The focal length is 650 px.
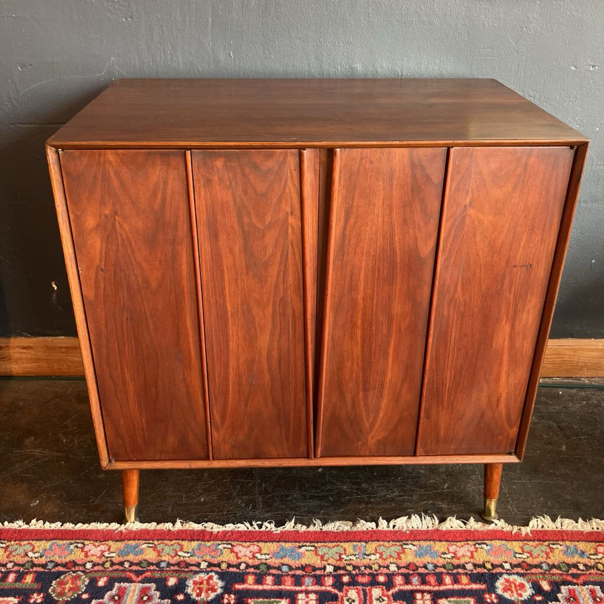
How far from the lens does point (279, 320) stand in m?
1.35

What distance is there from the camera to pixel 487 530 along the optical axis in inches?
62.3

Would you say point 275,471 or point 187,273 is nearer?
point 187,273

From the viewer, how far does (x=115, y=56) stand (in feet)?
5.49

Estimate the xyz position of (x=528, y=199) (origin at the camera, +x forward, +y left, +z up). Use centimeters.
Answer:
(124, -43, 20)

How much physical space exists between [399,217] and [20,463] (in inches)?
49.0

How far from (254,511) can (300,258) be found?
0.72 metres

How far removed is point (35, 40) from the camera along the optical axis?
165 centimetres

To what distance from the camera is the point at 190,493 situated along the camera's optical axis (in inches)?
66.6

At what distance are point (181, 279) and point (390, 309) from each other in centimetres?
43

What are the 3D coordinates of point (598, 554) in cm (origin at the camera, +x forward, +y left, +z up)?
(152, -70, -59)

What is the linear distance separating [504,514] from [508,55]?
1182 millimetres

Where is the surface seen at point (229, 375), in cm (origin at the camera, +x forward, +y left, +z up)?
(141, 16, -16)

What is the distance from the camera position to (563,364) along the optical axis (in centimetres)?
210

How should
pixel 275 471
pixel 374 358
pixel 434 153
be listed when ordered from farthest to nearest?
pixel 275 471
pixel 374 358
pixel 434 153

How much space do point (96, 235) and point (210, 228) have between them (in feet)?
0.72

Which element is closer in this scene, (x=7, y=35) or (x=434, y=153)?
(x=434, y=153)

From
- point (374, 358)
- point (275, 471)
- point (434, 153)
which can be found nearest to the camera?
point (434, 153)

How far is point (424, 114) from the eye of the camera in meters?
1.34

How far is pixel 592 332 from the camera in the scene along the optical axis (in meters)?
2.08

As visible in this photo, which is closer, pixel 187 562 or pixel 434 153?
pixel 434 153

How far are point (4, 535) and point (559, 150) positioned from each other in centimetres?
149

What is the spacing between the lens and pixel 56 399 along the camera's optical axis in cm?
201
